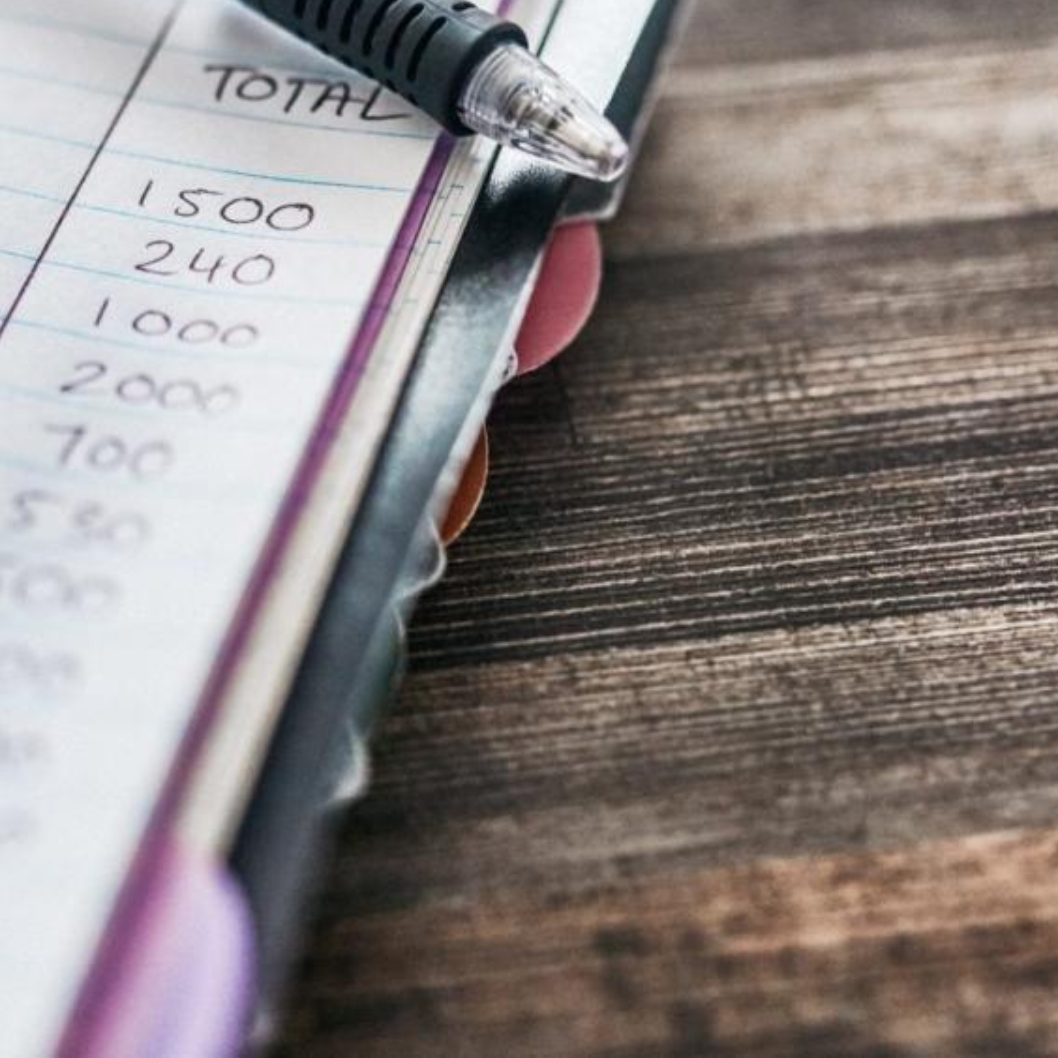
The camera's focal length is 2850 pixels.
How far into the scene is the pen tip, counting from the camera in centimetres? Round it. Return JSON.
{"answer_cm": 26}
